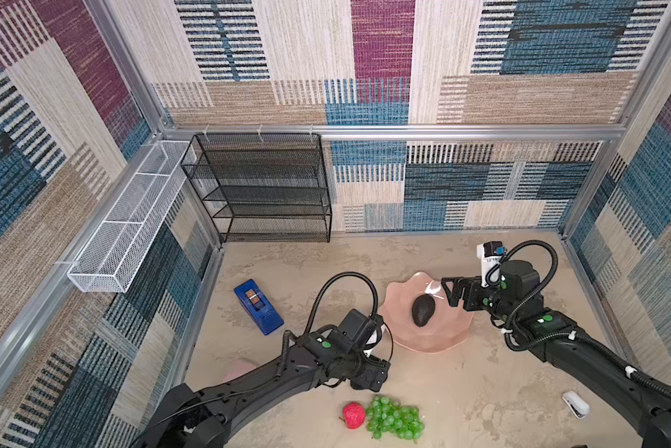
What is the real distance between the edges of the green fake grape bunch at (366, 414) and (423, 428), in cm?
13.1
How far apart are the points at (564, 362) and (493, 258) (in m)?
0.24
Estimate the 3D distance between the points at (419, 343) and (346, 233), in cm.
49.5
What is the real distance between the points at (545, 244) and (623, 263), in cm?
48.1
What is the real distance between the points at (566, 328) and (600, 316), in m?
0.60
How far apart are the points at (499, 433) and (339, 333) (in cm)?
46.1
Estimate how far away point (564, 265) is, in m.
1.15
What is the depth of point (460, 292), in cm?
76.1
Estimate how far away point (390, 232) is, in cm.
127.2
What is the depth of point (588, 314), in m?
1.03
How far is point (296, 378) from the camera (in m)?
0.55
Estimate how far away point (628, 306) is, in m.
0.98
